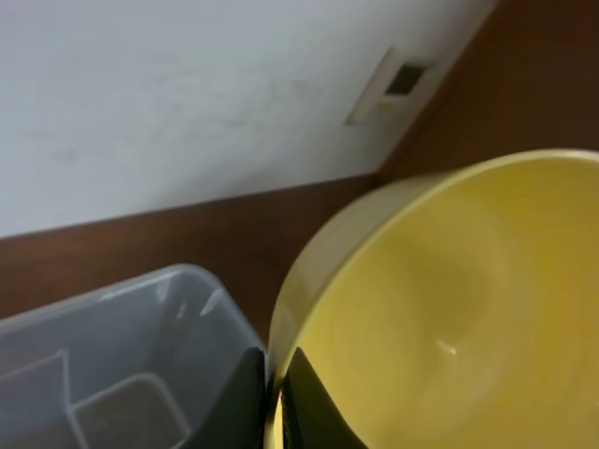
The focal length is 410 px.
how far away is point (x=84, y=190) from the camera in this shot
(in centimeters) Just the number. -> 41
Range to point (x=540, y=129)? (in centimeters) Just the number. -> 64
Less than 10 centimeters between the lens and point (x=306, y=374)? Reply YES or NO. -> YES.
